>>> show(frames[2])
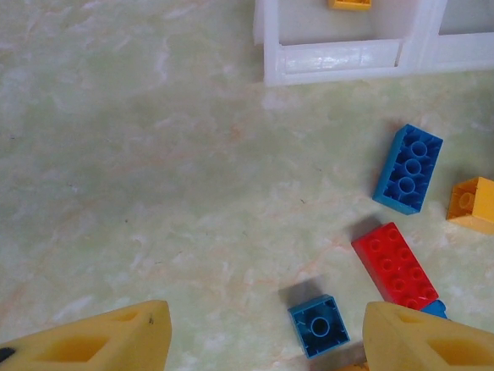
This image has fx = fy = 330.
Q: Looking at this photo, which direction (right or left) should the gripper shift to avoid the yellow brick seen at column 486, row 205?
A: left
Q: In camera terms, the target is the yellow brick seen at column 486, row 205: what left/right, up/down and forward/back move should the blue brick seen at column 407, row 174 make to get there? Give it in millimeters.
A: right: 55 millimetres, down: 24 millimetres and back: 10 millimetres
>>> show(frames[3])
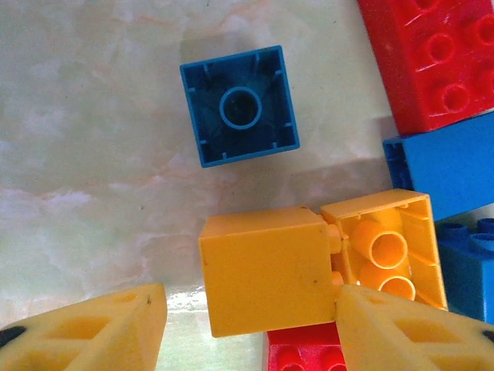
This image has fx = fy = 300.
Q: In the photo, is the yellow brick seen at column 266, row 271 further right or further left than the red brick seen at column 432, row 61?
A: left
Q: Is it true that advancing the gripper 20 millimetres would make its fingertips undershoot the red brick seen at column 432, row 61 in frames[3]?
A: yes
